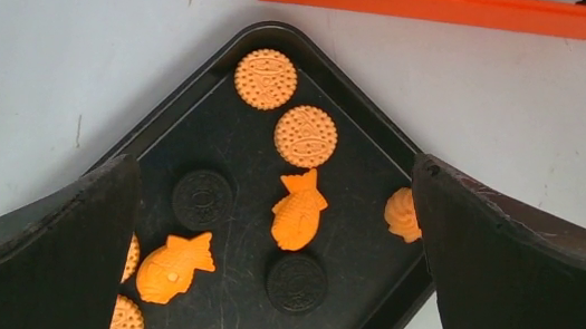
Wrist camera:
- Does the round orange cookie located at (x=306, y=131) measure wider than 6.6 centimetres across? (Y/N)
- N.
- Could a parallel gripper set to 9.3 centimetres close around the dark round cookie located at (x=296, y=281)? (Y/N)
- Y.
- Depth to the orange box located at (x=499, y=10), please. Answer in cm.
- 37.4 centimetres.
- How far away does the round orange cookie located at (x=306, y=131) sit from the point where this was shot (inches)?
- 14.8 inches.
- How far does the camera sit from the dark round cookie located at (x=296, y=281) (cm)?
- 35.2 centimetres.
